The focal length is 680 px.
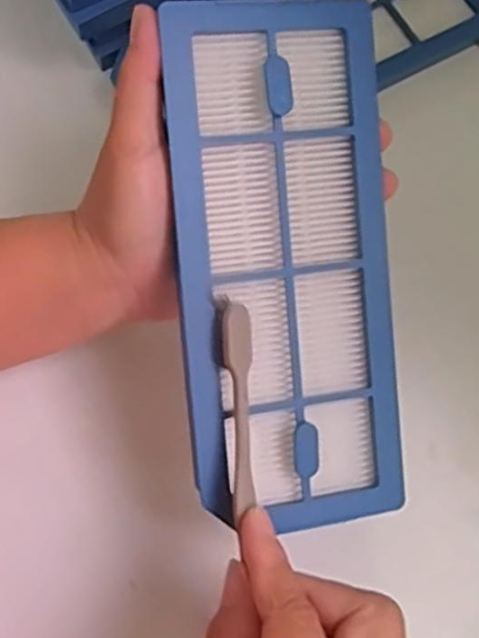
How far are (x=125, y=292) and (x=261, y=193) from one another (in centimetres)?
6.7

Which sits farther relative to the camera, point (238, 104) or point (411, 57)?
point (411, 57)

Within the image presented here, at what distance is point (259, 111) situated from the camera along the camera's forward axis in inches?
10.40

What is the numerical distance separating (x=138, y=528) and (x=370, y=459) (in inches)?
4.33

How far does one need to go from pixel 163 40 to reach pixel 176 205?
0.06 m

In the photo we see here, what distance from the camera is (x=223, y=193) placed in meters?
0.27

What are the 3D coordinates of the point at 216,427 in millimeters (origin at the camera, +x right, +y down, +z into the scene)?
(-10, 42, 270)

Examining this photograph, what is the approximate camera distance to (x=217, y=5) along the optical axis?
24.7cm

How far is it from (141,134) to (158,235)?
0.126 ft

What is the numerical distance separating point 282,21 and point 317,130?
1.73 inches

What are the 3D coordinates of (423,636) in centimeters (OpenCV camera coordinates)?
(15.3, 26.9, 62.7)

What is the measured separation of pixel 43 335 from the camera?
27.9 cm

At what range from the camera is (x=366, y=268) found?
28.4 cm

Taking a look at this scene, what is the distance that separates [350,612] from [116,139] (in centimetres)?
18.4

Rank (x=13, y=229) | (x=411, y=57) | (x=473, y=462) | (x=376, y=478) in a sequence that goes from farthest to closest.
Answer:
(x=473, y=462) > (x=411, y=57) > (x=376, y=478) > (x=13, y=229)

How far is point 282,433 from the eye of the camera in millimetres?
282

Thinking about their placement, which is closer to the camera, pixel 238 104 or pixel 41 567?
pixel 238 104

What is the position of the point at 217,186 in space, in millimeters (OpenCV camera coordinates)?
(-9, -52, 263)

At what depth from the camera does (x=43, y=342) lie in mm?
284

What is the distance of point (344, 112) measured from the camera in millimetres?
275

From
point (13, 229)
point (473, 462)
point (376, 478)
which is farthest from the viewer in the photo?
point (473, 462)

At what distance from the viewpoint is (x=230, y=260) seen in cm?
26.7

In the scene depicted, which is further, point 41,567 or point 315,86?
point 41,567
